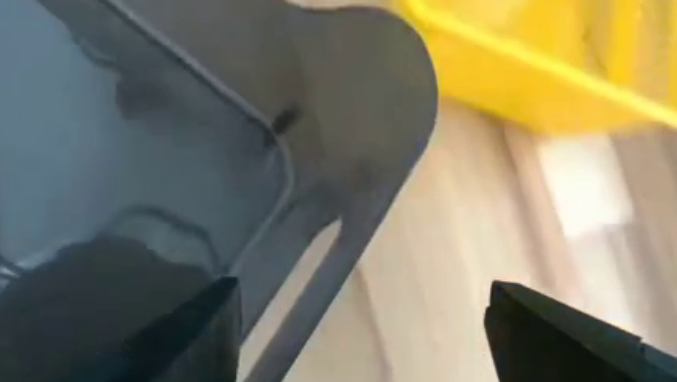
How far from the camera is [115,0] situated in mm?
177

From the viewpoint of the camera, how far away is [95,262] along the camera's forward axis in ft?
0.519

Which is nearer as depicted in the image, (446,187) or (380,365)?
(380,365)

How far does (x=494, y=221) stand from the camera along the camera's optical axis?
0.207m

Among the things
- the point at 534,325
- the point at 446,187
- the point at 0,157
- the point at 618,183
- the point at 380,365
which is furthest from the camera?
the point at 618,183

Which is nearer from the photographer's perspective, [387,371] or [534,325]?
[534,325]

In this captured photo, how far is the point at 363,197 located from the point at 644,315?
0.444 feet

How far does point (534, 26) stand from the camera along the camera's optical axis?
0.236m

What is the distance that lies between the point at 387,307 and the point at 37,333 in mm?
113

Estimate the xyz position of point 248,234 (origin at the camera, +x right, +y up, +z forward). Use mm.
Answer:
(-31, -15, 176)

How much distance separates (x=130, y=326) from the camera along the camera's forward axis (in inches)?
6.19

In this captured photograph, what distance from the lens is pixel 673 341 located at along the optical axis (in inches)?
8.76

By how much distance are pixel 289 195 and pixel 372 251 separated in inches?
1.43

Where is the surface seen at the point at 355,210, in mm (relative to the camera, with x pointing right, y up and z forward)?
(6, -7, 187)

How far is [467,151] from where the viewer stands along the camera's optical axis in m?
0.211

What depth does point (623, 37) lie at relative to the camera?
217 millimetres

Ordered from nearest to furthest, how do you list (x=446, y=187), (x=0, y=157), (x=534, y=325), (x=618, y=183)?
(x=534, y=325) < (x=0, y=157) < (x=446, y=187) < (x=618, y=183)

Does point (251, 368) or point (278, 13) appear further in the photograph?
point (278, 13)

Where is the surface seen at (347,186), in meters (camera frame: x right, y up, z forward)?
(0.003, 0.002, 0.189)

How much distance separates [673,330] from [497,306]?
0.556 feet

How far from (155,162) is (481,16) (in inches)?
5.92

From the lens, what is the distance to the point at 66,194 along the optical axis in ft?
0.523

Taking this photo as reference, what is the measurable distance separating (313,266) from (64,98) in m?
0.099
